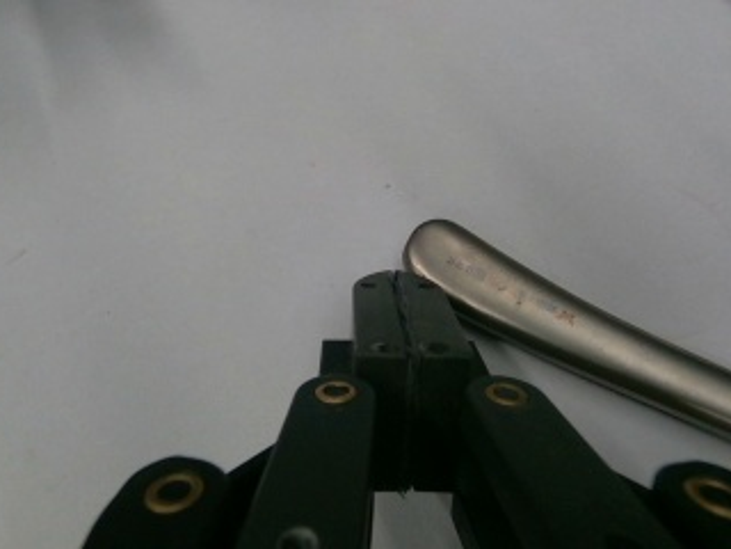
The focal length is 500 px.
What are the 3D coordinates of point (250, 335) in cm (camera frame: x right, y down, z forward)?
(-2.8, 1.4, 11.7)

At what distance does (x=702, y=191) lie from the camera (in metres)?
0.111

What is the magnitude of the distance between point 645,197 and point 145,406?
0.124 meters

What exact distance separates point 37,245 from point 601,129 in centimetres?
15.4

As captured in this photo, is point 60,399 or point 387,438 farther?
point 60,399

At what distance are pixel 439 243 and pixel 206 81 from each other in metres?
0.092

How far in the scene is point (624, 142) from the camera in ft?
0.389

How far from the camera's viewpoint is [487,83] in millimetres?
132

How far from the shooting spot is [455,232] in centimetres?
11.3

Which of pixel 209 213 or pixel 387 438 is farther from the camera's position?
pixel 209 213

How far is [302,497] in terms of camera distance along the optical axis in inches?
2.02

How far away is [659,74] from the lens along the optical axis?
0.406 feet

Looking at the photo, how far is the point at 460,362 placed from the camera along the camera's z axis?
73 millimetres

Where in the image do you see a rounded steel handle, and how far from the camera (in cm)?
[592,337], 10.1 cm

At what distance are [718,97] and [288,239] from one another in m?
0.107

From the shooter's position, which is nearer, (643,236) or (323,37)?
(643,236)

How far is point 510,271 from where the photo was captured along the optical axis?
4.28 inches

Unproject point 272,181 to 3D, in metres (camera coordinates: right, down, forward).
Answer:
(-0.025, -0.025, 0.132)
